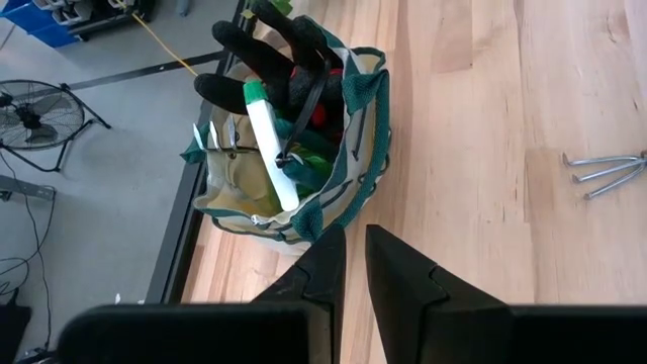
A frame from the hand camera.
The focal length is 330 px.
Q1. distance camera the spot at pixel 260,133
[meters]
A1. Approximately 0.225 m.

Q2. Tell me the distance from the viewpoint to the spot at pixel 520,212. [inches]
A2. About 11.8 in from the camera.

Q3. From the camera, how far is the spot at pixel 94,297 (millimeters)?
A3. 1698 mm.

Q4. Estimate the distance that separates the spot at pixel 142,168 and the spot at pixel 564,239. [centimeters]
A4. I'd say 210.7 cm.

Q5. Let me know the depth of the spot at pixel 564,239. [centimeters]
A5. Approximately 27.9 cm.

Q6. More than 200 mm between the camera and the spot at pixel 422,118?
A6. yes

